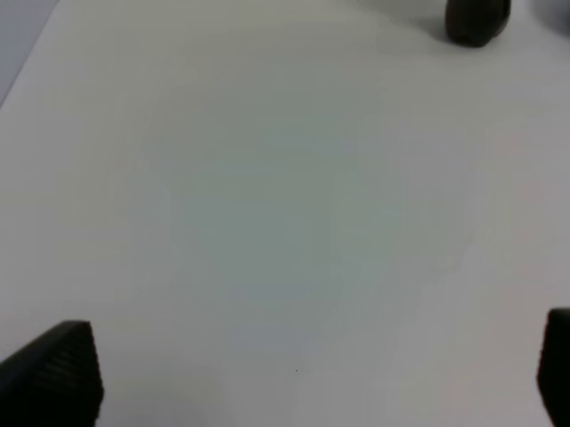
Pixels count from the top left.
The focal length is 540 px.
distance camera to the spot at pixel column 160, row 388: 31 cm
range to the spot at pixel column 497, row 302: 34 cm
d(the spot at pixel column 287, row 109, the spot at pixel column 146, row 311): 21 cm
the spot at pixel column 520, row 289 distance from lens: 34 cm
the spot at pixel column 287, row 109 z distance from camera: 46 cm
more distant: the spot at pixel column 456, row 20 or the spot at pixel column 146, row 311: the spot at pixel column 456, row 20
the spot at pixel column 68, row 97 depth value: 48 cm
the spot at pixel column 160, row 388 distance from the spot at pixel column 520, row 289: 23 cm
